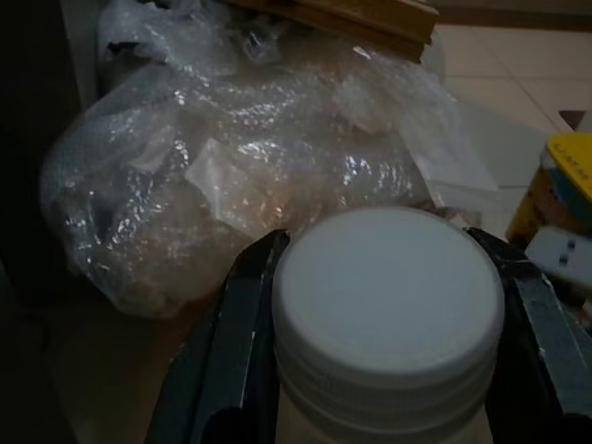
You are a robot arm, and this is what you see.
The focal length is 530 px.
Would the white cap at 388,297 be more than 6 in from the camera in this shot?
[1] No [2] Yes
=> [1] No
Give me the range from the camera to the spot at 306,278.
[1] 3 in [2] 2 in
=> [1] 3 in
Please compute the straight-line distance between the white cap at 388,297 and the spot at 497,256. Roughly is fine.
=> 1 in
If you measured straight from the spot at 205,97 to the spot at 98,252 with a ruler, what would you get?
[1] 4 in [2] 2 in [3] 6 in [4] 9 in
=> [4] 9 in
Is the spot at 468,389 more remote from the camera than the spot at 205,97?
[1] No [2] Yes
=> [1] No
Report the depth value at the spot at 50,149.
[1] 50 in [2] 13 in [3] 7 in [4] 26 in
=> [4] 26 in
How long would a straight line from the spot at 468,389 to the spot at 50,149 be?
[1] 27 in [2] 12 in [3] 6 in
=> [1] 27 in
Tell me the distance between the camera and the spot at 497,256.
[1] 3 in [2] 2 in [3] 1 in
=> [1] 3 in
